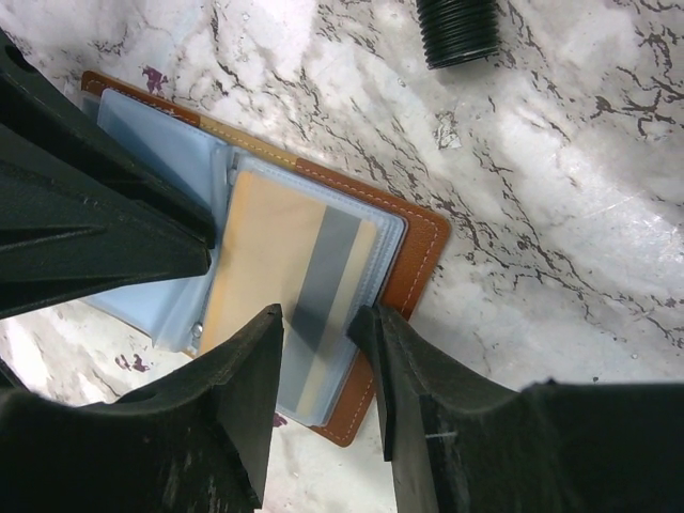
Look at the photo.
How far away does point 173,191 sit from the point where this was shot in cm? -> 15.2 cm
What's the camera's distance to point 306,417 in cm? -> 17.2 cm
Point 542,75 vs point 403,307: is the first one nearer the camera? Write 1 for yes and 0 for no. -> 1
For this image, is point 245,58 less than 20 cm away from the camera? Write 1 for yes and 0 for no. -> 1
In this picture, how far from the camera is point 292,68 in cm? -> 14.2 cm
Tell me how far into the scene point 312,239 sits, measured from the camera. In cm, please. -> 15.1 cm
